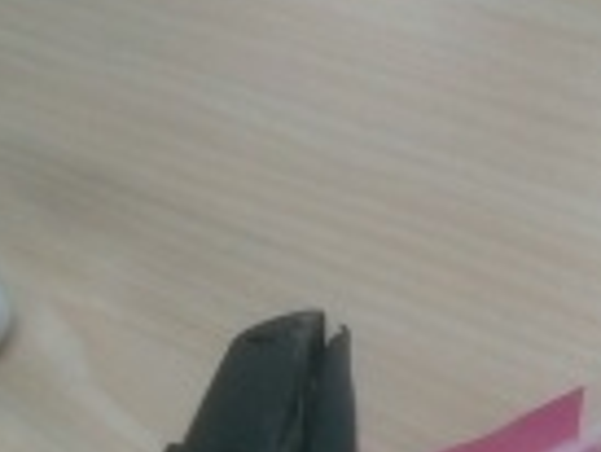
| the surface at [563, 348] depth (from camera) (centimetres) | 25.0 |
| distance camera to the surface at [388, 41] (centimetres) | 38.9 |
| farther one between the surface at [15, 177] and the surface at [484, 397] | surface at [15, 177] |
| distant one of the surface at [541, 195], the surface at [225, 449] | surface at [541, 195] |
| the surface at [63, 151] z-depth (centimetres) | 34.9 |
